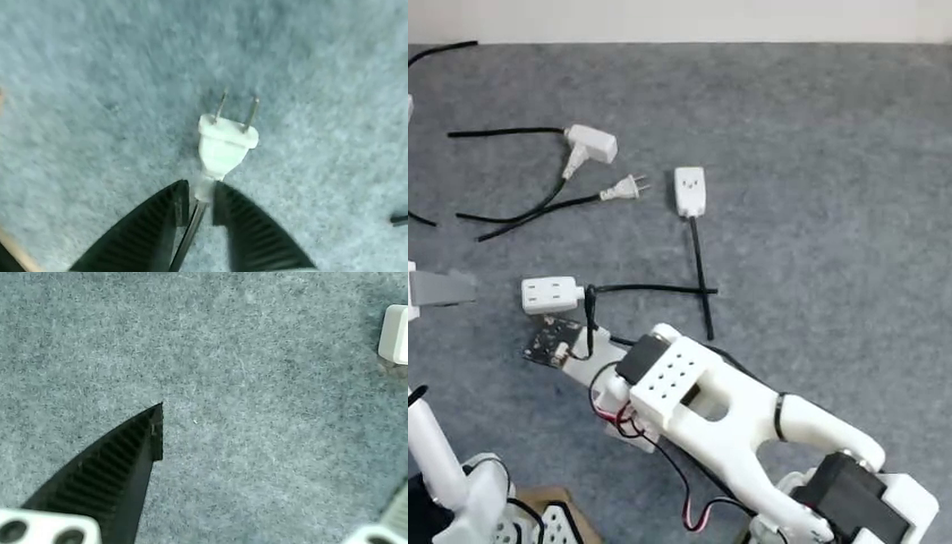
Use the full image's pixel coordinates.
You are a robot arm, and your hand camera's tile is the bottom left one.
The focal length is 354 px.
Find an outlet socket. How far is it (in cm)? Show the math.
Position in the image: (406, 334)
Opposite edges: (402, 364), (406, 305)
Span in pixels = sqrt((406 - 402)^2 + (364 - 305)^2) = 59 px
Real span: about 2.9 cm
Depth = focal length * real span / span in pixels = 354 * 2.9 / 59 = 17.4 cm
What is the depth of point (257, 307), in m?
0.205
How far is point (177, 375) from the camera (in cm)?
21.8
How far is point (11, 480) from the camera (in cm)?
24.6
